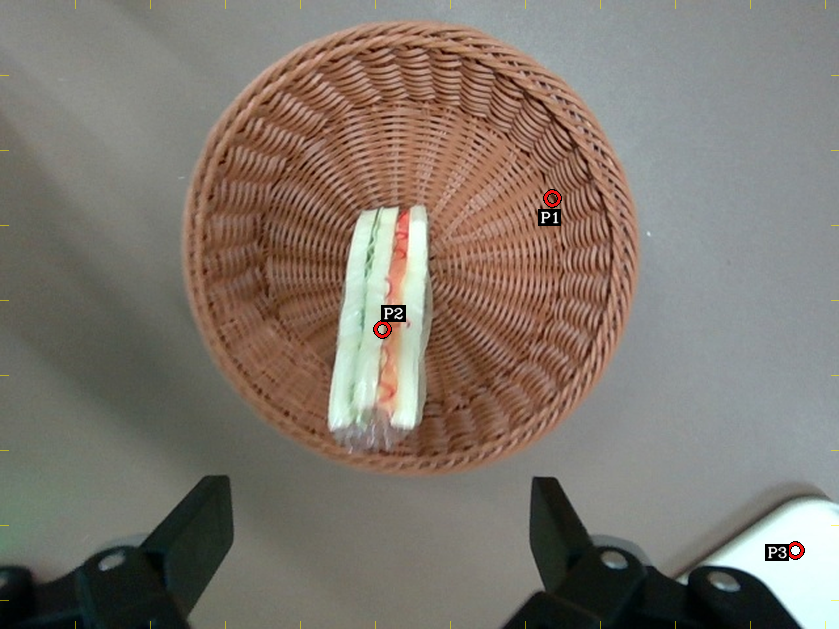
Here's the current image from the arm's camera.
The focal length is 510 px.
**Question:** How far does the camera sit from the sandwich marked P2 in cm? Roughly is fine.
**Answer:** About 30cm

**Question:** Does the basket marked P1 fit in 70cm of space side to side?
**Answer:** Yes

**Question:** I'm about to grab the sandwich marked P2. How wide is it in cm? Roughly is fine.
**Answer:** About 5cm

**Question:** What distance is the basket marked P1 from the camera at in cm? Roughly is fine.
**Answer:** About 35cm

